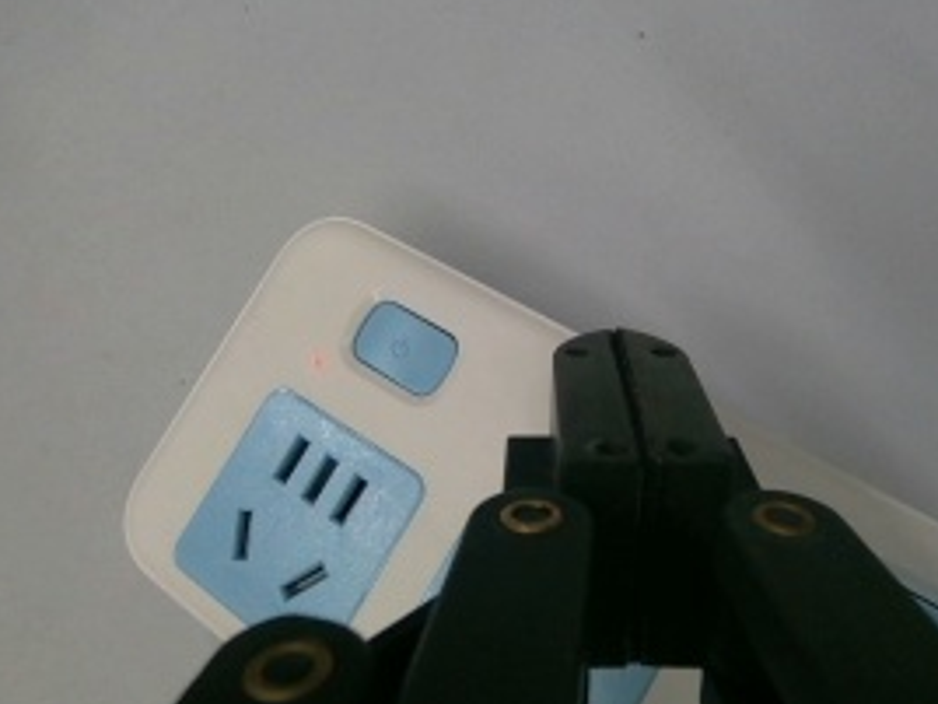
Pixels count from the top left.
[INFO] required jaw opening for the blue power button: 0.5 inches.
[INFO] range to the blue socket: 4.8 inches.
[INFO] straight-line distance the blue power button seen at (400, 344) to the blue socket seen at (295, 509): 1.2 inches.
